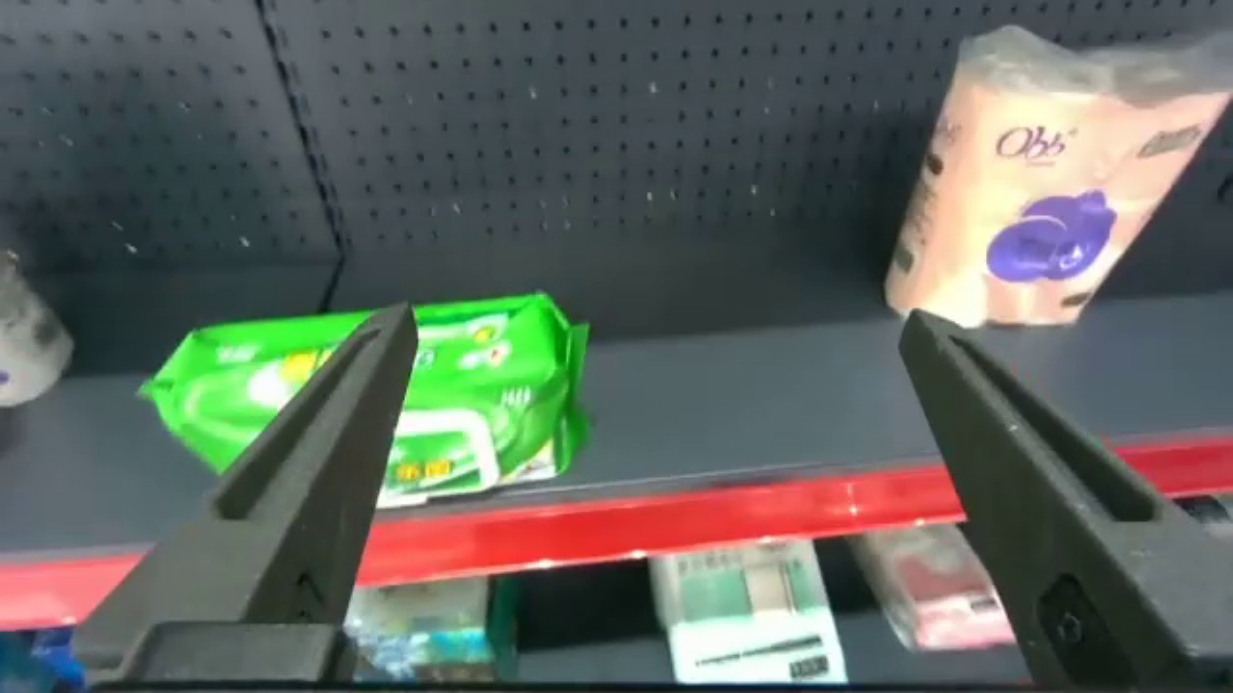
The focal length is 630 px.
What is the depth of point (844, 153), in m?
0.554
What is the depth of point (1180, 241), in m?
0.523
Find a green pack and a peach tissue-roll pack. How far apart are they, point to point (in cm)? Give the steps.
Green pack: at (490, 432), depth ≈ 33.7 cm
Peach tissue-roll pack: at (1072, 128), depth ≈ 36.1 cm
Difference in the image plane ≈ 37.2 cm
Depth difference = 36.1 − 33.7 = 2.4 cm
Distance = √(difference in the image plane² + depth difference²) = √(37.2² + 2.4²) = 37.3 cm
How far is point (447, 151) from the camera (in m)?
0.523
